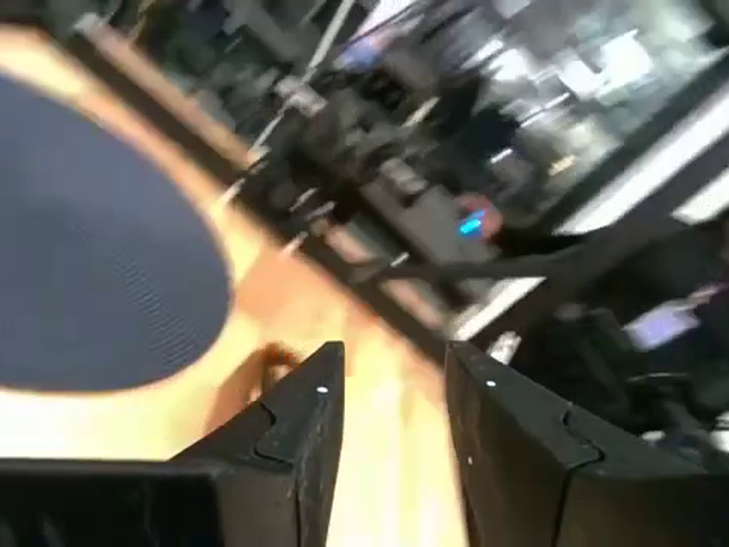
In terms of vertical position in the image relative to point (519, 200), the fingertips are further down.
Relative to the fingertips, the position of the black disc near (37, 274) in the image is higher.
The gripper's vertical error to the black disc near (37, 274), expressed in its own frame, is 6 cm down.
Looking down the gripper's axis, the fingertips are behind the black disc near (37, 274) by 23 cm.
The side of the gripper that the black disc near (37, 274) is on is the left.
